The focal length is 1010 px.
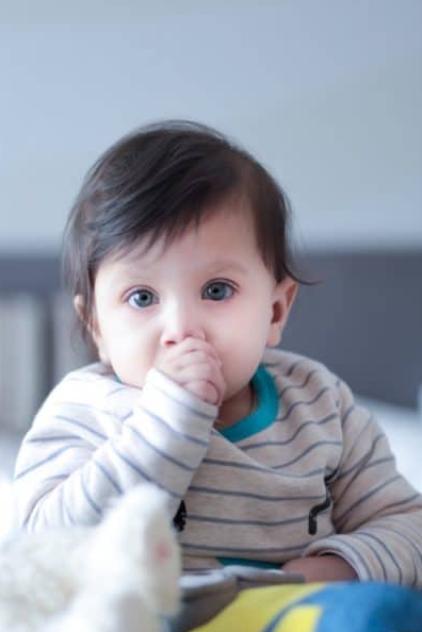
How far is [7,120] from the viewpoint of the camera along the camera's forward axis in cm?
264

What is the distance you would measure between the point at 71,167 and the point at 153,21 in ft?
1.48

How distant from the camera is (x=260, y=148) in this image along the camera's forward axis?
111 inches

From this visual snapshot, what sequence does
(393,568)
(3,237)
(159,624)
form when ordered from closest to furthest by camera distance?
(159,624) → (393,568) → (3,237)

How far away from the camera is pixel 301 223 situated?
2.80 m

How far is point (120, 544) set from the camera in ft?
1.64

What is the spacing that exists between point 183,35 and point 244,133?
1.01 ft

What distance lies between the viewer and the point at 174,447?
0.74 m

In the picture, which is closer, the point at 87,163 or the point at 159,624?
the point at 159,624

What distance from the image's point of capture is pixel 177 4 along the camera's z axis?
2.73 metres

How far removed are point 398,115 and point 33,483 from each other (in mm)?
2263

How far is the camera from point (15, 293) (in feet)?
8.43

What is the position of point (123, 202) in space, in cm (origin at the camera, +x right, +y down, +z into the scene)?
(-7, -10, 85)

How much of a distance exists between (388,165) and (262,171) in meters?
2.01

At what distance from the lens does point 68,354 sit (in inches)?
94.9

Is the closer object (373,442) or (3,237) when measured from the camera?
(373,442)

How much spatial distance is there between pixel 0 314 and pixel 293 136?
0.98 metres

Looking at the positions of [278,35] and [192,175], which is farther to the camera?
[278,35]

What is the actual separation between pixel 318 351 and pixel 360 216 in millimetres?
420

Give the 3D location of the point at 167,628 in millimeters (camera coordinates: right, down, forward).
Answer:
(-27, 192, 613)

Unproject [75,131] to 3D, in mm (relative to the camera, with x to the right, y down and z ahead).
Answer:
(-358, -487, 2666)

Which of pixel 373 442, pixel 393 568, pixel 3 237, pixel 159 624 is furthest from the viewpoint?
pixel 3 237

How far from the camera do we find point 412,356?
276 centimetres
